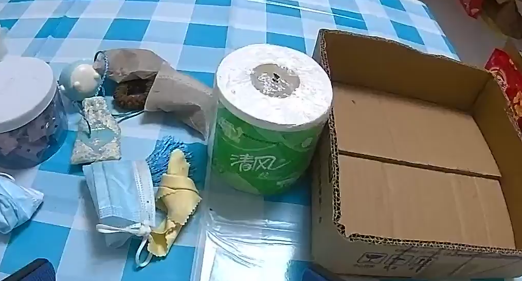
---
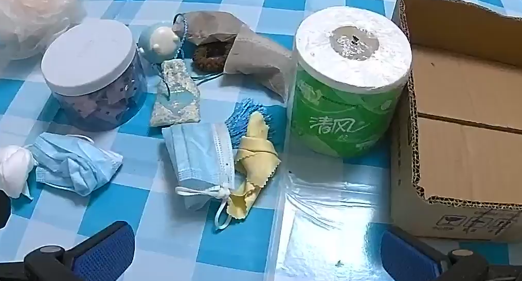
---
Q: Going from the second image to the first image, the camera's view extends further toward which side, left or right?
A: Right
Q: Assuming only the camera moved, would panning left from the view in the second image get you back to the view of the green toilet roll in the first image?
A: No
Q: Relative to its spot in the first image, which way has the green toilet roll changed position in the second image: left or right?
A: Right
